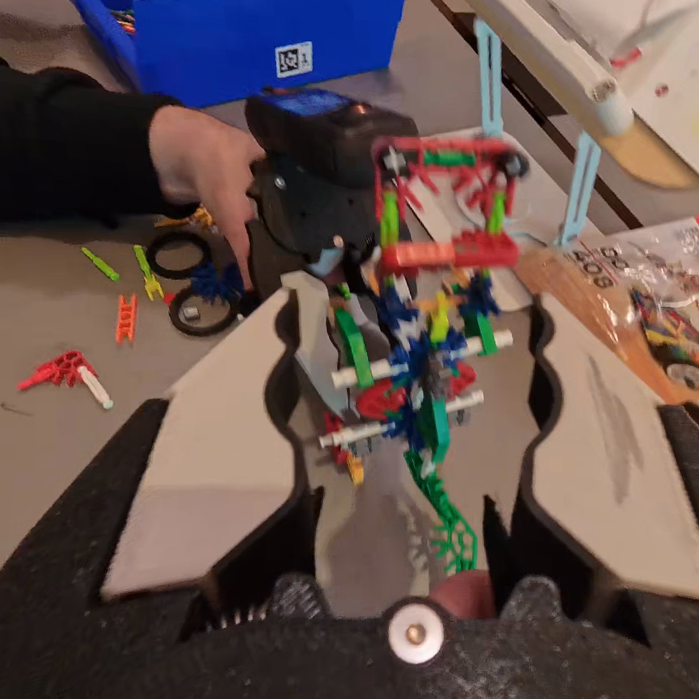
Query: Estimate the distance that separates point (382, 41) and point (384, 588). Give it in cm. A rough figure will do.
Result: 55 cm
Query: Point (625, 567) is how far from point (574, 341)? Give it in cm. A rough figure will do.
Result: 6 cm
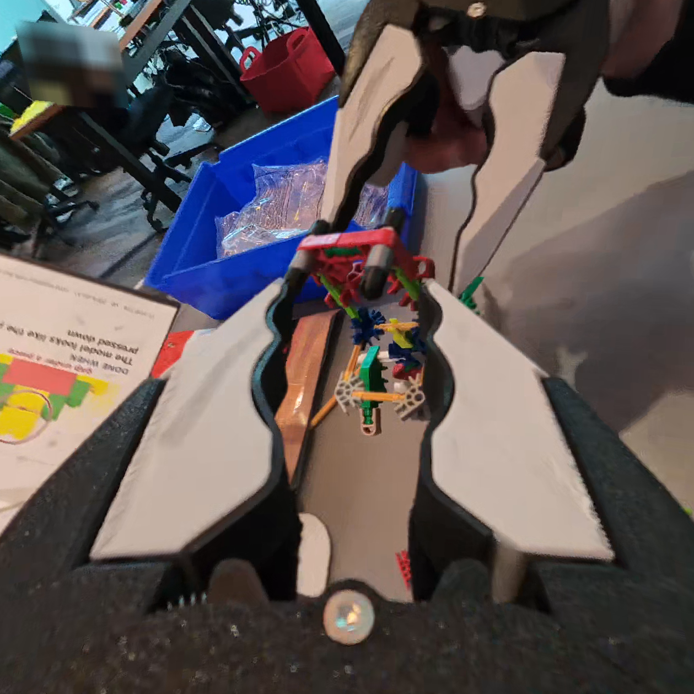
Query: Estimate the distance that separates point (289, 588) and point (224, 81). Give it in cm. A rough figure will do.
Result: 329 cm
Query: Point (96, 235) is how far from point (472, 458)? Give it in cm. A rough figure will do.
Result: 385 cm
